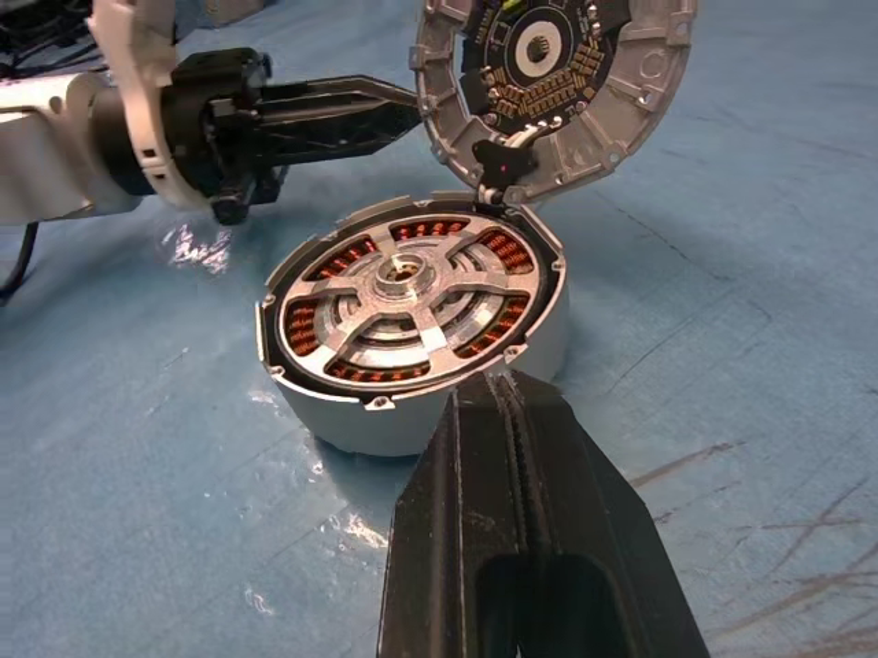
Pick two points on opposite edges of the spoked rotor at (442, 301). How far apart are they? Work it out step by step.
Real size ≈ 9.3 cm
Opposite edges: (282, 391), (556, 238)
Apparent size = √((556 - 282)² + (391 - 238)²) = 314 px
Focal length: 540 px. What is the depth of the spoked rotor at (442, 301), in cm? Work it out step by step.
Distance = focal length × real size / apparent size = 540 × 9.3 / 314 = 16.0 cm
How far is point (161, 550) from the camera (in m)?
0.161
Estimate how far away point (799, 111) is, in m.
0.229
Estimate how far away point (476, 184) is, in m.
0.183
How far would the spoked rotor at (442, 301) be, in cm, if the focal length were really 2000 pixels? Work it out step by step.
Distance = focal length × real size / apparent size = 2000 × 9.3 / 314 = 59.2 cm
